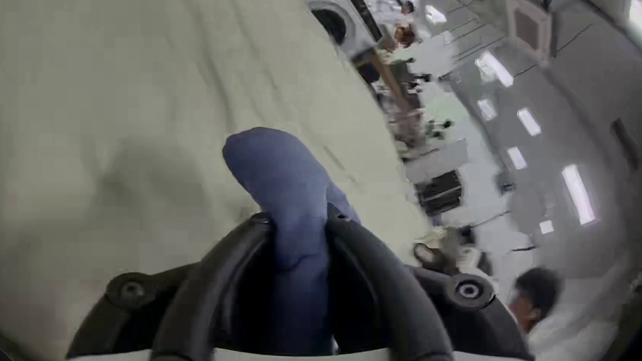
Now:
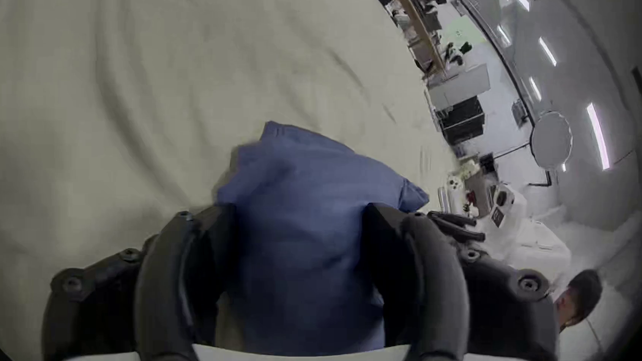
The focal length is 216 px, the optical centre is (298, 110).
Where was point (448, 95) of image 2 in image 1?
[427, 169]
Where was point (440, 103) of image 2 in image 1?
[417, 176]
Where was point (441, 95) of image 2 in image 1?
[420, 169]
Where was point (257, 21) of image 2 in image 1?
[289, 130]
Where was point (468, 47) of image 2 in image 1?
[449, 123]
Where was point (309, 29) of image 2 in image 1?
[313, 131]
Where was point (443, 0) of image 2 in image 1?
[428, 78]
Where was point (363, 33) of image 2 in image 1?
[346, 125]
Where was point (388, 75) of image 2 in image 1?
[362, 157]
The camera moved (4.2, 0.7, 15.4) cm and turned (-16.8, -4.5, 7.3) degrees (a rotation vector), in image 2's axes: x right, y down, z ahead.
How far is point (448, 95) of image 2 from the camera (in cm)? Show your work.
In image 1: (427, 169)
Lens distortion: too large to triangulate
Depth by eye ≈ 421.6 cm
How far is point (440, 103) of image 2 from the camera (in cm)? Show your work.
In image 1: (417, 176)
Lens distortion: too large to triangulate
Depth by eye ≈ 451.8 cm
